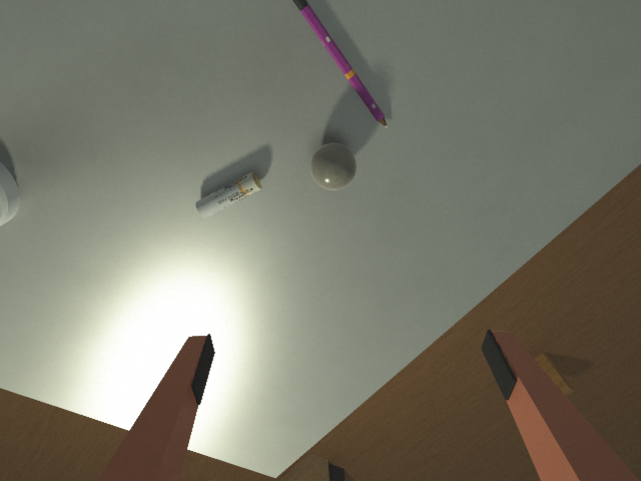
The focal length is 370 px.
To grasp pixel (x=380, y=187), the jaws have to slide right.
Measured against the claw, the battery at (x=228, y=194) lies left.
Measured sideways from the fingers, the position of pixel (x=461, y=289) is 164 millimetres right.
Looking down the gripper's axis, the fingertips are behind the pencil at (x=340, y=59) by 253 millimetres.
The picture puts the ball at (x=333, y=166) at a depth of 322 millimetres.
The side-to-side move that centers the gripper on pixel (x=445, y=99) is 107 millimetres right.
